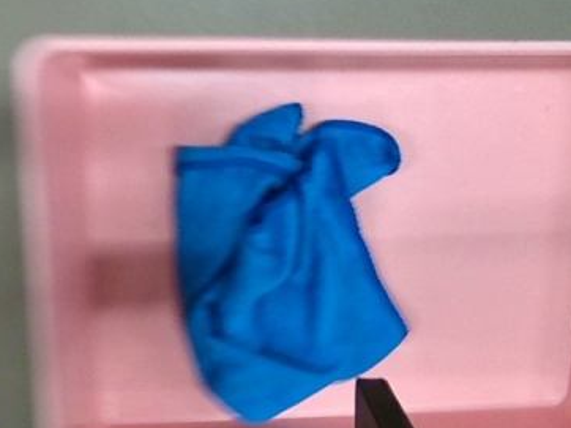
Seen from the camera, the rag at column 283, row 275 lies at a depth of 33 centimeters.
Seen from the camera, the point at column 68, row 57 lies at a depth of 25 centimeters.
Seen from the camera, the pink bin at column 38, row 261 lies at a depth of 24 centimeters.
Seen from the camera, the point at column 499, row 111 lies at a depth of 36 centimeters.
Seen from the camera, the point at column 79, row 416 lies at a depth of 31 centimeters.
Seen from the camera, the point at column 108, row 185 lies at a depth of 33 centimeters.
From the camera's viewpoint, the closer of the point at column 324, row 416 and the point at column 429, row 27 is the point at column 429, row 27.
